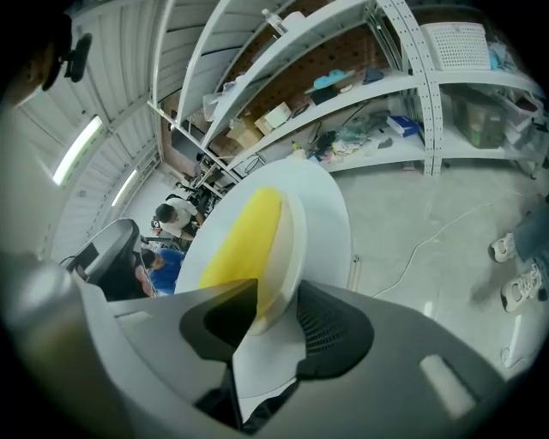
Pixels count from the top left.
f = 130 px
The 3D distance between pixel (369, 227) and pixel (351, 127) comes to seventy-seven centimetres.
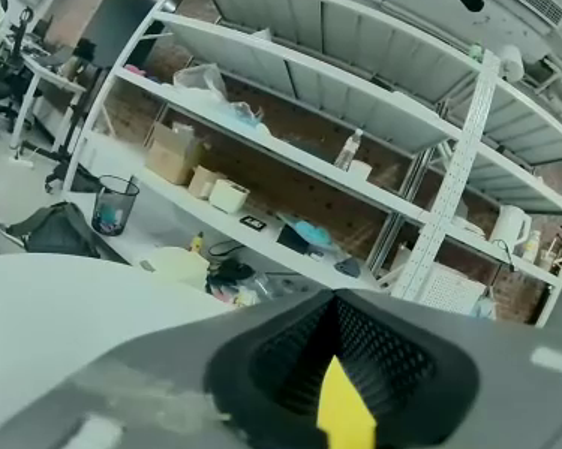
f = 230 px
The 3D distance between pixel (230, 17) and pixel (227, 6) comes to thirteen centimetres.
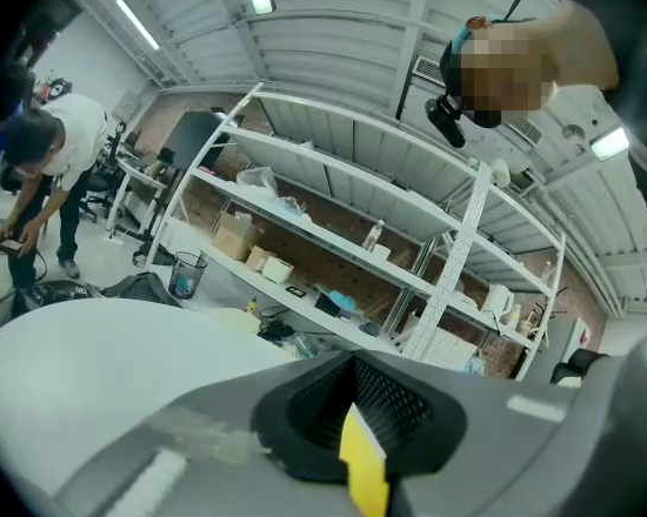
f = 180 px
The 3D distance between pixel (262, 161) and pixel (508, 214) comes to two hundred seven centimetres.
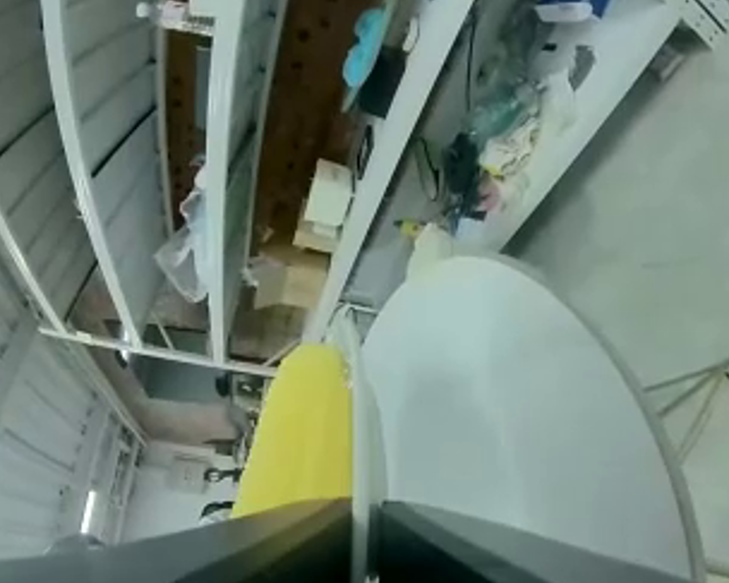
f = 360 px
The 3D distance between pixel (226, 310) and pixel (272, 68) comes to ninety-three centimetres.
